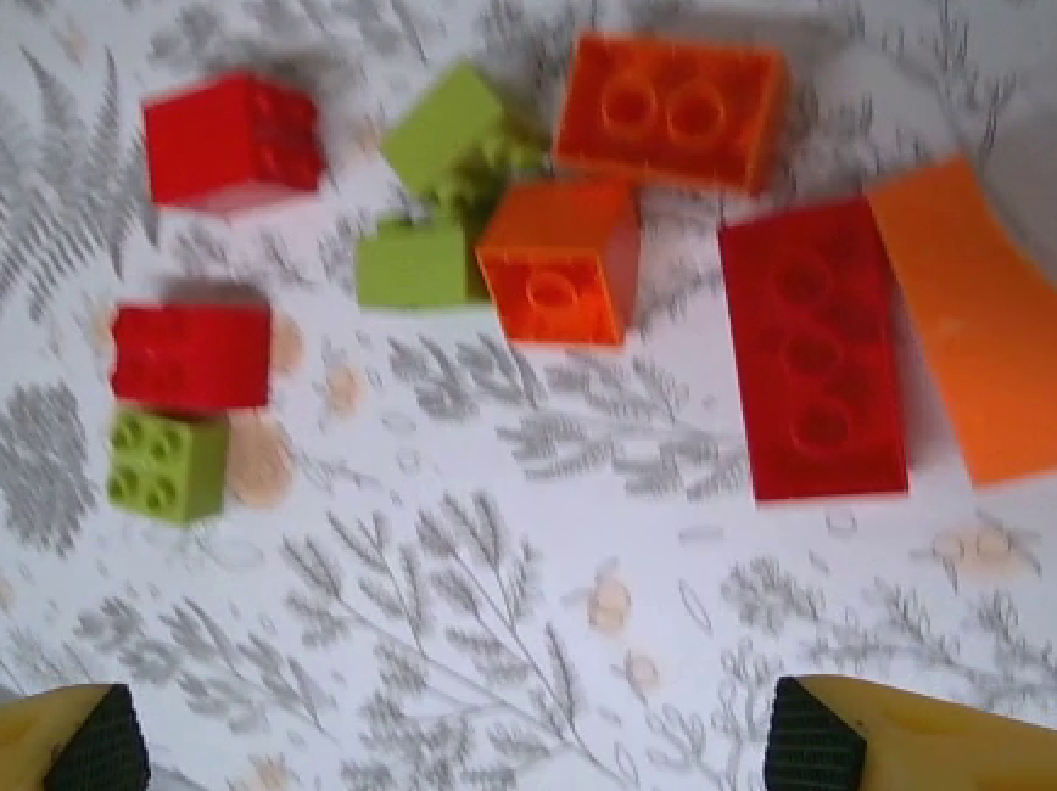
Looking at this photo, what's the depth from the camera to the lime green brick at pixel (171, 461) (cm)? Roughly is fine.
I'd say 29cm.
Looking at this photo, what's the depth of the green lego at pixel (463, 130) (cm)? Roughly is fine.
I'd say 23cm.
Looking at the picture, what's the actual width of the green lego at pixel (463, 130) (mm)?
Maybe 32mm.
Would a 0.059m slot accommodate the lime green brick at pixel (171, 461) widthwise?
yes
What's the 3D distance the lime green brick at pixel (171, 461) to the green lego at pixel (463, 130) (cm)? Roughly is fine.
The distance is about 14cm.
